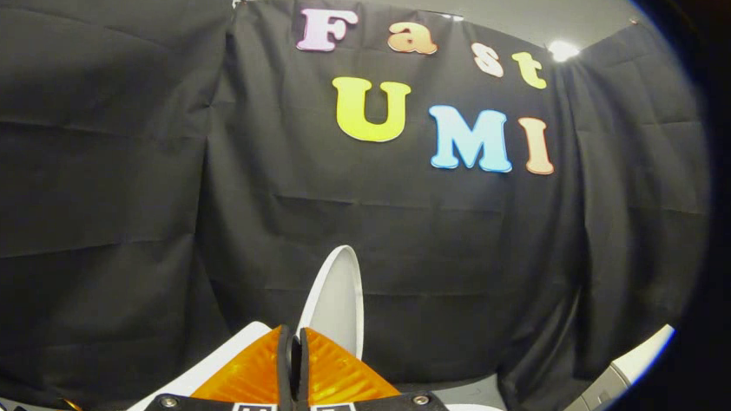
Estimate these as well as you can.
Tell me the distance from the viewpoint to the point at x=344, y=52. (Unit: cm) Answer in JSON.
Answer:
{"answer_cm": 113.1}
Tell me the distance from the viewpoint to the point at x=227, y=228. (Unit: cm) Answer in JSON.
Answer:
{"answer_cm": 95.8}
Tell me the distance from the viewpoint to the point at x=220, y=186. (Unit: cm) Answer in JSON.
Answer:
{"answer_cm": 95.8}
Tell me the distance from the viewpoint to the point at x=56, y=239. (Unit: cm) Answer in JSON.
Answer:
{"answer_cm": 37.6}
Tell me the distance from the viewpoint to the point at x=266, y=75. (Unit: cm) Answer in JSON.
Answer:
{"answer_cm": 104.7}
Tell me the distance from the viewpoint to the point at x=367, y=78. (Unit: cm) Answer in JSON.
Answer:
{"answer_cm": 113.1}
